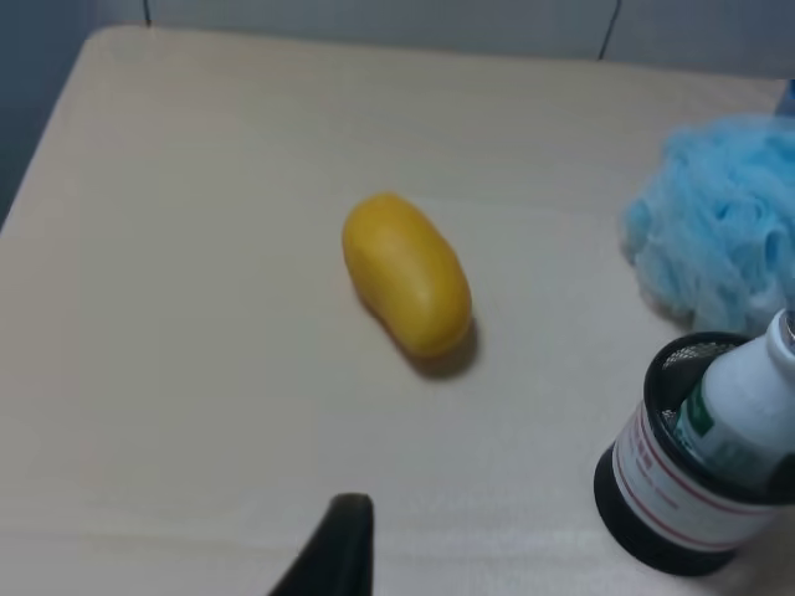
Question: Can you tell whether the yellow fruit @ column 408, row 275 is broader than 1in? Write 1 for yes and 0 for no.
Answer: 1

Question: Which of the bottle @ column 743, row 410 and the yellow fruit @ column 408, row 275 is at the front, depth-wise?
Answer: the bottle

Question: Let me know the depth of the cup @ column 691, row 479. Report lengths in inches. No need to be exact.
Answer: 13in

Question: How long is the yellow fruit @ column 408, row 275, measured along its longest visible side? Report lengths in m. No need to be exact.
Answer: 0.11m

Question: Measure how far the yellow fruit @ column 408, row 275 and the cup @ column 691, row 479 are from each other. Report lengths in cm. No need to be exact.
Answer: 18cm

